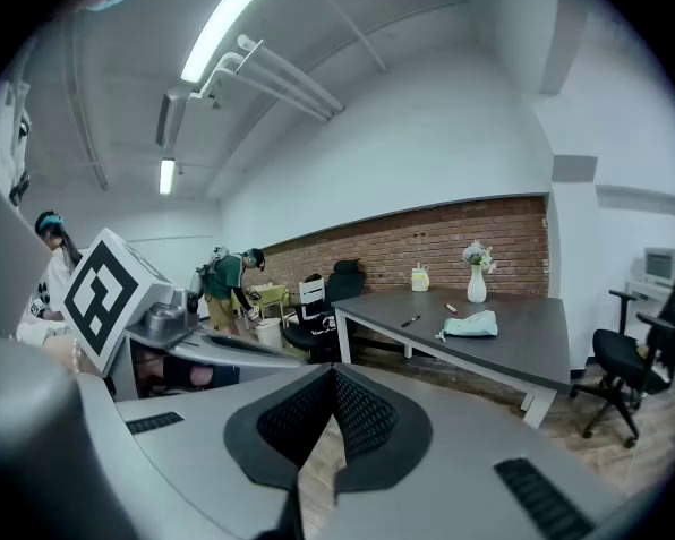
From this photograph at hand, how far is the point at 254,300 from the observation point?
79.55 inches

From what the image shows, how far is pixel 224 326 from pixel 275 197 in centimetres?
196.0

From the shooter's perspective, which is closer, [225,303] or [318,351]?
[318,351]

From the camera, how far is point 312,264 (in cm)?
230.1

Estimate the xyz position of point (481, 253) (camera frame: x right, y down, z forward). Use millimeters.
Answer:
(729, -94, 720)

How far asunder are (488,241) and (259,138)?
3.289 metres

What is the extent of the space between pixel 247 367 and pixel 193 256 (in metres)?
4.525

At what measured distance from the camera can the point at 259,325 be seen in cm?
196.0

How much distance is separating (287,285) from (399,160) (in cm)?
225.9

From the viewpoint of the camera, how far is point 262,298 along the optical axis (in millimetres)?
2243

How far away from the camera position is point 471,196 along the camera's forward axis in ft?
3.596

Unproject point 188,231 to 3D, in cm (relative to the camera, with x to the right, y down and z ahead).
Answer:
(-340.9, -93.0, 315.9)

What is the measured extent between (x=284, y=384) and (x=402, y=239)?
168.5 cm

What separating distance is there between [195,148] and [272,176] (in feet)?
4.837

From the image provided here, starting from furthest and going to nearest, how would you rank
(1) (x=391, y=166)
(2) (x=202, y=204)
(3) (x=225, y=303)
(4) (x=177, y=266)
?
(2) (x=202, y=204)
(4) (x=177, y=266)
(3) (x=225, y=303)
(1) (x=391, y=166)

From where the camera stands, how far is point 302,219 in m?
2.154

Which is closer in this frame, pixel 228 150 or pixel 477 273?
pixel 477 273

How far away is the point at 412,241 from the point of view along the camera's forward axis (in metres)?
1.533

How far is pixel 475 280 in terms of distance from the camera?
0.788 metres

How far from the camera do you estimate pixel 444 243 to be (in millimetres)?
1369

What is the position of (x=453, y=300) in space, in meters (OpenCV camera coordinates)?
(0.675, 0.171, 0.876)

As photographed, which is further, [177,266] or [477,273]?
[177,266]

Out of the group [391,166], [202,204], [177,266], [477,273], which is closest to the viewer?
[477,273]
